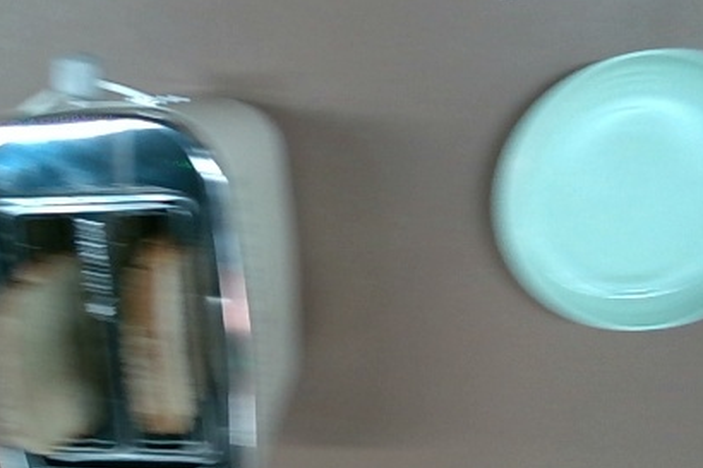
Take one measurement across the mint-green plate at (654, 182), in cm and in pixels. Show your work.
Real size ~ 19.9 cm
Edges: (651, 50), (651, 328)
Apparent size = 328 - 50 = 278 px
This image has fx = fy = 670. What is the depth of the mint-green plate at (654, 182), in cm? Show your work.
Distance = focal length * real size / apparent size = 670 * 19.9 / 278 = 48.0 cm
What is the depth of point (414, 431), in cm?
55.6
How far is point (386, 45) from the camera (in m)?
0.482
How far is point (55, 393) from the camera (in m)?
0.366
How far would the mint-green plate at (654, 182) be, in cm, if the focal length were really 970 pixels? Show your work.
Distance = focal length * real size / apparent size = 970 * 19.9 / 278 = 69.4 cm
